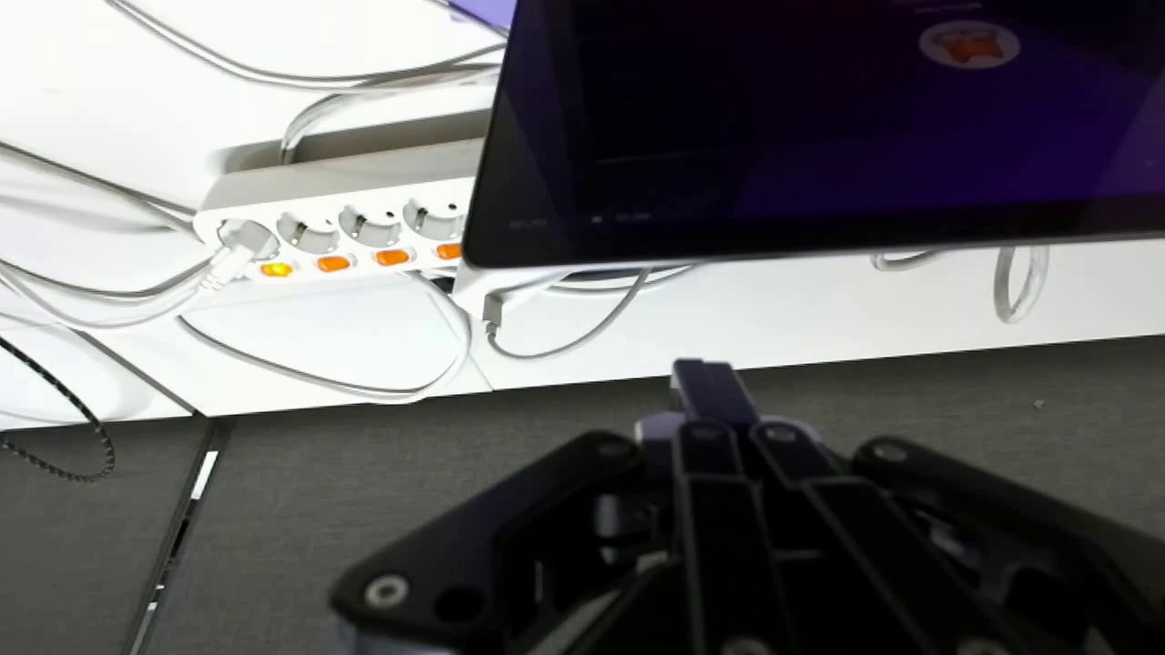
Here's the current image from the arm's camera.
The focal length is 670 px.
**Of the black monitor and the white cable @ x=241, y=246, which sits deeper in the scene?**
the white cable

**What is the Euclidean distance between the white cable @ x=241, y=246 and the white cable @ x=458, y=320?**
18.8 cm

